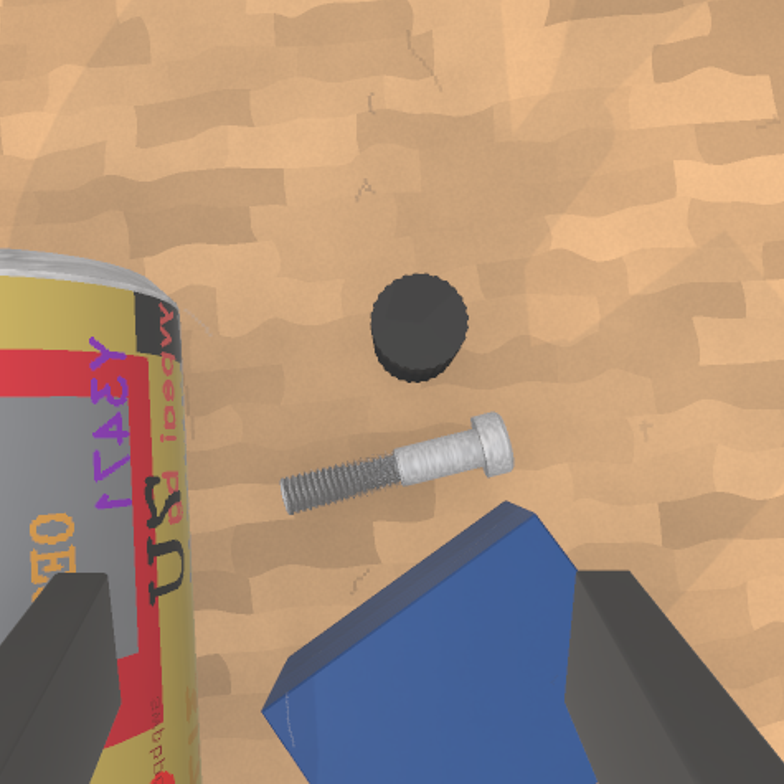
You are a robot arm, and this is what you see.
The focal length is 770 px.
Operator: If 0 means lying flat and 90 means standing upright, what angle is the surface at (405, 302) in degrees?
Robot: 0
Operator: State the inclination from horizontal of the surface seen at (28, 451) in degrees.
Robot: 37
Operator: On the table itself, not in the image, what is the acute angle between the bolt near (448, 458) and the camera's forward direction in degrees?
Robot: 76
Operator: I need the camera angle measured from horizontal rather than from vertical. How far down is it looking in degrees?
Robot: 86
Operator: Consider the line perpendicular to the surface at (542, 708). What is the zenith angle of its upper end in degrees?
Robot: 0
